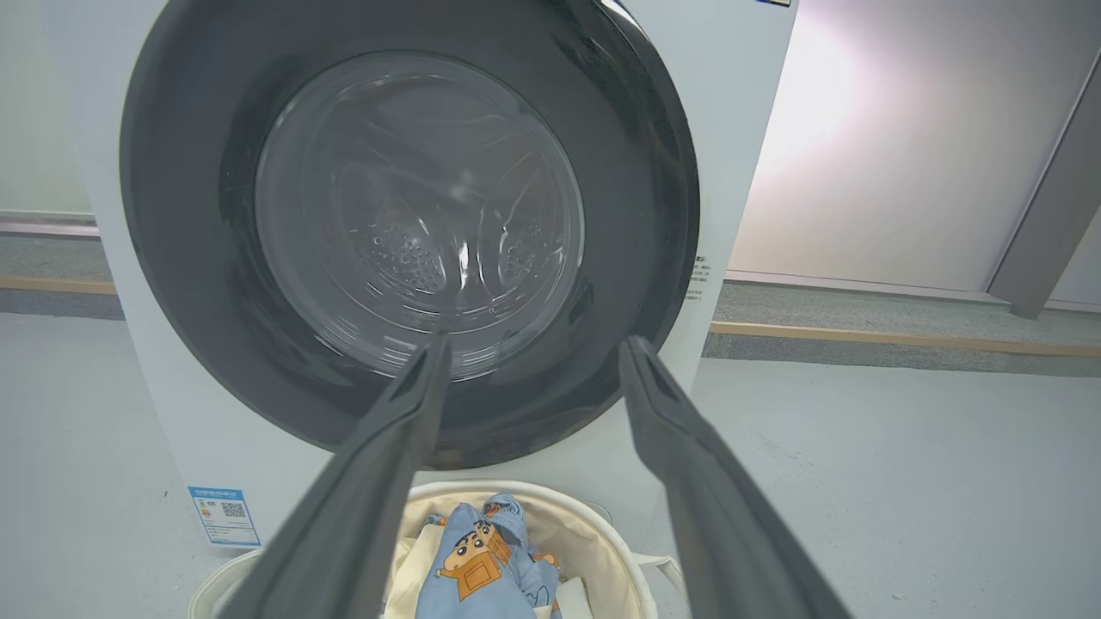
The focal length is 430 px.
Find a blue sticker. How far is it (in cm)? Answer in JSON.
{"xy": [219, 504], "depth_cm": 52.2}
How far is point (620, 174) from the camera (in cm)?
35.7
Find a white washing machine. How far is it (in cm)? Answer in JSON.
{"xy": [384, 170], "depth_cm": 39.0}
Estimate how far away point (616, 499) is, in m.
0.565
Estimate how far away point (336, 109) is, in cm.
35.6
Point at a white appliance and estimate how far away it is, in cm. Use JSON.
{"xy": [716, 39], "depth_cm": 33.7}
